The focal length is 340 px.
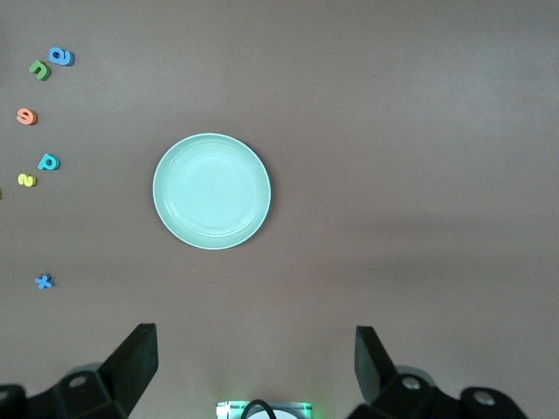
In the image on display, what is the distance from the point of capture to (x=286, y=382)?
68.5 cm

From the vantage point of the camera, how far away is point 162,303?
0.64m

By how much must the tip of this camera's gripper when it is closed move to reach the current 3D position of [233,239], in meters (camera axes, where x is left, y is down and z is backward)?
(0.074, -0.009, -0.432)

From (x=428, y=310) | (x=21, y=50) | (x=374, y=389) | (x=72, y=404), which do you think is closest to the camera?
(x=72, y=404)

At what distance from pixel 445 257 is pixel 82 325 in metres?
0.71

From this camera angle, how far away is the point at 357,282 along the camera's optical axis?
63.8 cm

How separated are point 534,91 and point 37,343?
1.02 meters

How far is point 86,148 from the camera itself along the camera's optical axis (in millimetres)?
578

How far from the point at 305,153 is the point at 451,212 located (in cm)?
28.7

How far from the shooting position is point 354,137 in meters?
0.58

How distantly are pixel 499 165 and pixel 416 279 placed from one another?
9.91 inches

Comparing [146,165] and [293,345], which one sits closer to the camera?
[146,165]

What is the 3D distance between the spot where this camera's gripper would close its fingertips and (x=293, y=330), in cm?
52.6

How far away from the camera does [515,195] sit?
1.983 ft

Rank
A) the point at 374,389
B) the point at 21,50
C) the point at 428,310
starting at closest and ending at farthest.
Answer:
the point at 374,389 < the point at 21,50 < the point at 428,310

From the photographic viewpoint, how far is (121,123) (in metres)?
0.57

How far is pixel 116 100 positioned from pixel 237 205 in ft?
0.87

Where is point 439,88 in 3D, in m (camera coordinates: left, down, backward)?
(-0.265, -0.205, -0.562)

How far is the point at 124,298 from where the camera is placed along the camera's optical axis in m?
0.64

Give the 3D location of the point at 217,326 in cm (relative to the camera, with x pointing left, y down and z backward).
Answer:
(12.4, 22.6, -65.6)

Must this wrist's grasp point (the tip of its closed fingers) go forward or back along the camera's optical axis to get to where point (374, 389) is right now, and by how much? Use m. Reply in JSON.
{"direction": "back", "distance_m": 0.044}

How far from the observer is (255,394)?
2.265ft

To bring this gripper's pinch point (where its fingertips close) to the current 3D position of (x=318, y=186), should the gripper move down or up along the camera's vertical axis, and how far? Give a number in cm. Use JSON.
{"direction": "up", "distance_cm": 10.3}

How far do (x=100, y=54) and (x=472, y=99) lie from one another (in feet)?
2.04

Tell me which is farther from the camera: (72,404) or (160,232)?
(160,232)

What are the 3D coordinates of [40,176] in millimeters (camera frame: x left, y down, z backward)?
(423, -60, -588)
